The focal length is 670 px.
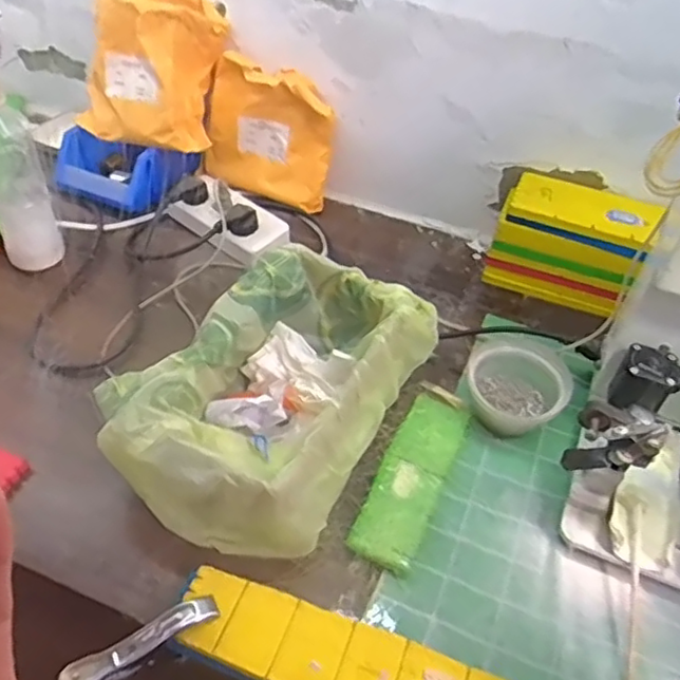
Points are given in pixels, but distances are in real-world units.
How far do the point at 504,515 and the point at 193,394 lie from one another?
290 mm

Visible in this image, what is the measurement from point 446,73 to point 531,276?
0.244 metres

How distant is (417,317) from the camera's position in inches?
24.81

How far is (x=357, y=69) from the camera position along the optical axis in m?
0.782

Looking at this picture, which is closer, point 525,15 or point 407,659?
point 407,659

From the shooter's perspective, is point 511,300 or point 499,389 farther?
point 511,300

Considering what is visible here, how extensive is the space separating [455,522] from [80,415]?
0.366m

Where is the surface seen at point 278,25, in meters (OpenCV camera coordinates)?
(-0.073, -0.369, 0.783)

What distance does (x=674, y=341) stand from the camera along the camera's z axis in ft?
1.920

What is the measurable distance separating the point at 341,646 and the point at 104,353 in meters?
0.379

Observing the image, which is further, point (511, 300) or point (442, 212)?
point (442, 212)

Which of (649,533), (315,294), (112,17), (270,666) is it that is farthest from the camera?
(112,17)

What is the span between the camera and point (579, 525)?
56.0cm

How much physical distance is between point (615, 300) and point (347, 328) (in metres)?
0.297

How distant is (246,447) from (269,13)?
1.682 ft

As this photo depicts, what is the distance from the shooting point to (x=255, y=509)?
1.655 feet

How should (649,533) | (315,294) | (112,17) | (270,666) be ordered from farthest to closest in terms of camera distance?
(112,17) > (315,294) > (649,533) > (270,666)

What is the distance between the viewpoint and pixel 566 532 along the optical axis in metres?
0.560

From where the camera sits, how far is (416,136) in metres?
0.805

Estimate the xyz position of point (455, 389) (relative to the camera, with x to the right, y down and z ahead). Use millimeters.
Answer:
(118, 50, 679)

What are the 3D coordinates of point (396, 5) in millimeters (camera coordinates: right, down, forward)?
(60, -353, 703)

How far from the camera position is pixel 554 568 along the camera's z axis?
55.5 cm

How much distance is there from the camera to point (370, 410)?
1.973ft
